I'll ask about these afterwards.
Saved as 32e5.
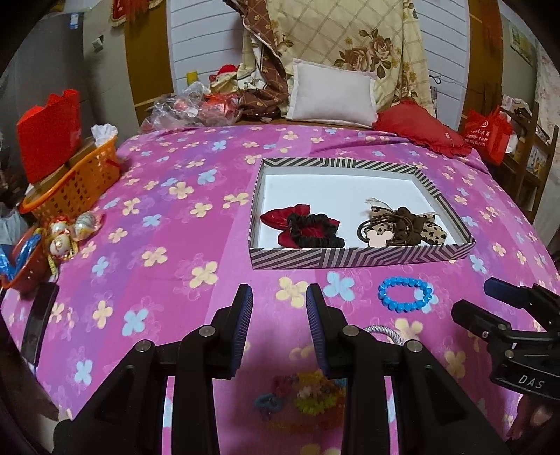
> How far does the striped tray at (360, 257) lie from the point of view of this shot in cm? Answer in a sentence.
The camera is 23.0 cm from the striped tray at (360, 257).
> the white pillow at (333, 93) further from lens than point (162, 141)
yes
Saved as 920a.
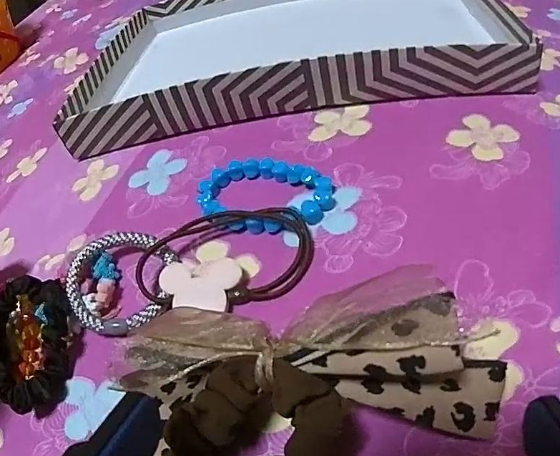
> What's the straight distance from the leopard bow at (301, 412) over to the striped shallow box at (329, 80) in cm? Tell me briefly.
Estimated: 19.0 cm.
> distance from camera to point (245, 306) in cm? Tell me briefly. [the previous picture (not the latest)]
Roughly 10.3 cm.
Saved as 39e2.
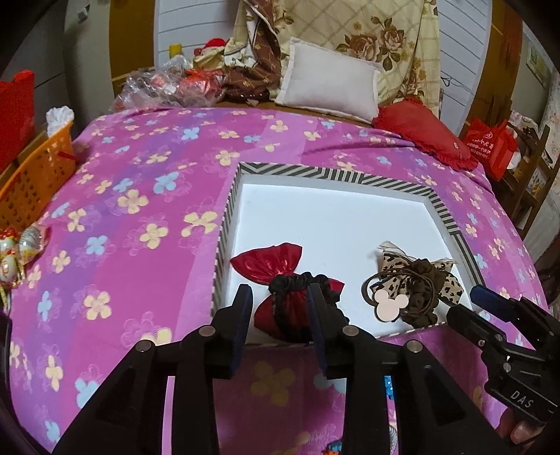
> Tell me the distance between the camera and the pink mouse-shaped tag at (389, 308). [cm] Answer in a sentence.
The camera is 18.2 cm from the pink mouse-shaped tag at (389, 308).
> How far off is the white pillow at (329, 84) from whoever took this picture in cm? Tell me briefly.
Close to 65.0 cm.
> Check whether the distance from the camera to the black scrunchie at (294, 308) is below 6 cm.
no
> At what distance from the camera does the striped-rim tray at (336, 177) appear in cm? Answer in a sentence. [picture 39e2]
Its depth is about 29.2 cm.
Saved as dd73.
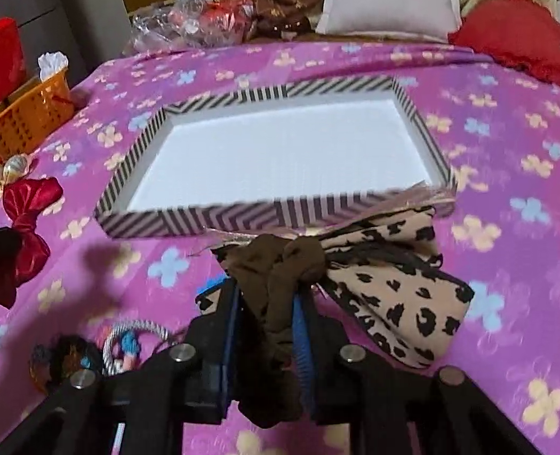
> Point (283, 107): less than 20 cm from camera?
no
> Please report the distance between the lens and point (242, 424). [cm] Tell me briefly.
Roughly 17.0 cm from the viewpoint.
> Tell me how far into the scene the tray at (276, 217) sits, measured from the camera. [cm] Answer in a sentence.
I'd estimate 26.1 cm.
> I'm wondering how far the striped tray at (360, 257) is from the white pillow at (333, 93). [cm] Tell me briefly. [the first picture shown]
About 85.2 cm.
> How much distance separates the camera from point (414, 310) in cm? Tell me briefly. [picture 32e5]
Around 19.8 cm.
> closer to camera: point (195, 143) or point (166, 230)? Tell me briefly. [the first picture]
Point (166, 230), by the look of it.
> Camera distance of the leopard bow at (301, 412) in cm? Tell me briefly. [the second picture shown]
Estimated at 12.3 cm.
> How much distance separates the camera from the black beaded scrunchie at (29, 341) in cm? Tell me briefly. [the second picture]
Somewhere near 18.6 cm.
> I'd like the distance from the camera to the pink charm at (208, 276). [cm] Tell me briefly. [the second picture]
Roughly 18.5 cm from the viewpoint.
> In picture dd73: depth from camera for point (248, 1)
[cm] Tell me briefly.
Maybe 84.9 cm.
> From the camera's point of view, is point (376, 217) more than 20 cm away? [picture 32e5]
yes
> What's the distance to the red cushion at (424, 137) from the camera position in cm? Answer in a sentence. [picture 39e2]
I'd say 52.9 cm.
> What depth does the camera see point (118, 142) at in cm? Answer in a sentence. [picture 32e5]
I'd say 115.9 cm.
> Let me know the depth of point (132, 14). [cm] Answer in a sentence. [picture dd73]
I'd say 119.2 cm.
